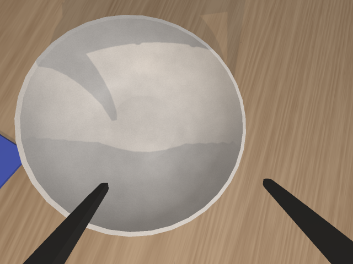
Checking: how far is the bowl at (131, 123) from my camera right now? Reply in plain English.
Roughly 16.9 centimeters from the viewpoint.

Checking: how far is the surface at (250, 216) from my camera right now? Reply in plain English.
Roughly 18.9 centimeters from the viewpoint.

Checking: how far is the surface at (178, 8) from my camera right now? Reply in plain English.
Roughly 20.2 centimeters from the viewpoint.

